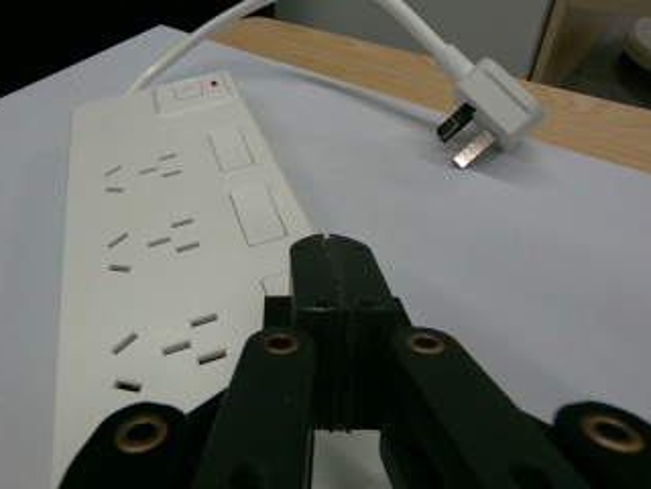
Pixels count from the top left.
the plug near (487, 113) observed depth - 19 centimetres
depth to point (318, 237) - 11 centimetres
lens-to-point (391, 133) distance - 23 centimetres
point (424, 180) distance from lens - 20 centimetres
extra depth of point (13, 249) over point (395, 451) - 11 centimetres
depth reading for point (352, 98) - 26 centimetres
